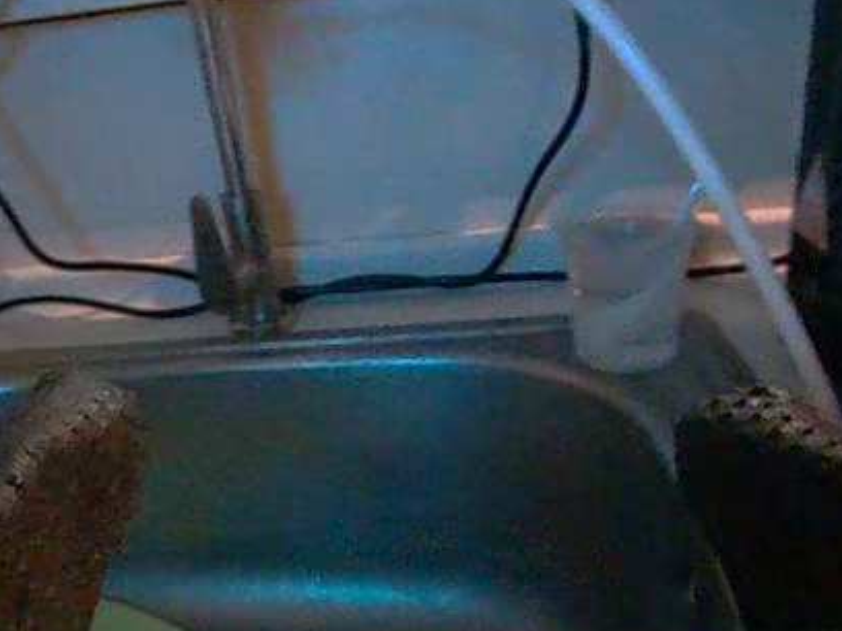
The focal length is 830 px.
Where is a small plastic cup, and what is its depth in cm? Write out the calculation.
Pixel: (628, 250)
Endpoints: (572, 293), (685, 278)
Size in pixels = √((685 - 572)² + (293 - 278)²) = 114 px
True size ≈ 5.6 cm
Distance from the camera = focal length × true size / size in pixels = 830 × 5.6 / 114 = 40.8 cm
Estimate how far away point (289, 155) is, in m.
0.529
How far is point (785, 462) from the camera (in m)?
0.081
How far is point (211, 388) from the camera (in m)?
0.494
